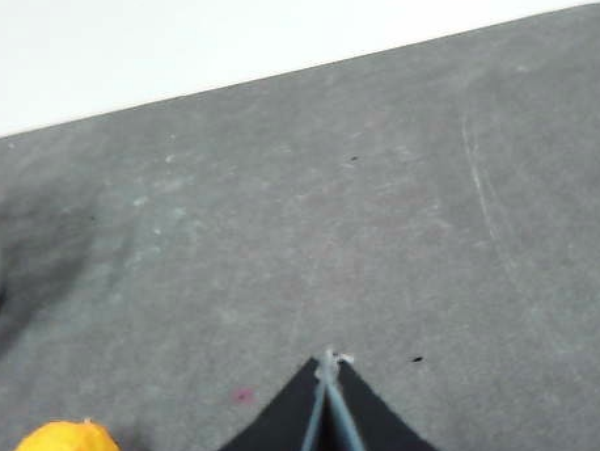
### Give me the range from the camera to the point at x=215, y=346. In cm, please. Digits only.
33.1

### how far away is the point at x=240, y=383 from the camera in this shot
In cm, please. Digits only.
30.2

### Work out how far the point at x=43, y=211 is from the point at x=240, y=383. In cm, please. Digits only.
32.4

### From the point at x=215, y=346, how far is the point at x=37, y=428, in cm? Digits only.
9.7

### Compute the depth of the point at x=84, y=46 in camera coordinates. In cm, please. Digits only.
71.4

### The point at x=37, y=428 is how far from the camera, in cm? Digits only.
30.8

